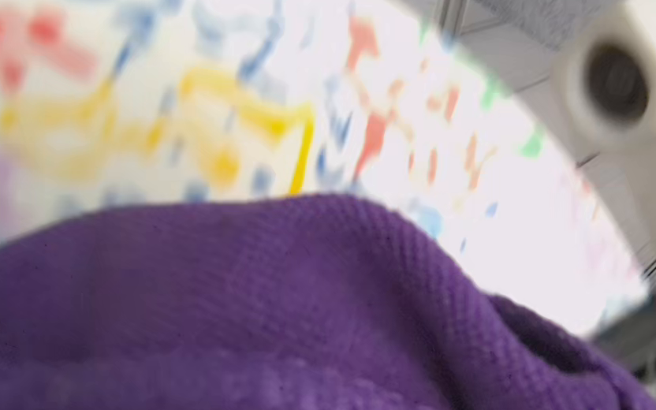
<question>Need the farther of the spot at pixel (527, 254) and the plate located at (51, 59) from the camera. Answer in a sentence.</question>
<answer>Of the spot at pixel (527, 254) and the plate located at (51, 59), the one farther from the camera is the spot at pixel (527, 254).</answer>
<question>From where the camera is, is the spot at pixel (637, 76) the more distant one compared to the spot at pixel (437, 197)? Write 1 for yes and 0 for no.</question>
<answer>1</answer>
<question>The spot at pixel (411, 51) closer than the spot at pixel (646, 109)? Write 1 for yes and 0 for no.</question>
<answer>1</answer>
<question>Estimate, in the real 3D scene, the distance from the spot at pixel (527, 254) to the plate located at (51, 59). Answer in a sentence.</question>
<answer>The Euclidean distance from the spot at pixel (527, 254) to the plate located at (51, 59) measures 8.7 cm.</answer>
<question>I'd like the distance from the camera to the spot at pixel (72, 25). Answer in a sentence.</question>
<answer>The camera is separated from the spot at pixel (72, 25) by 7.9 cm.</answer>
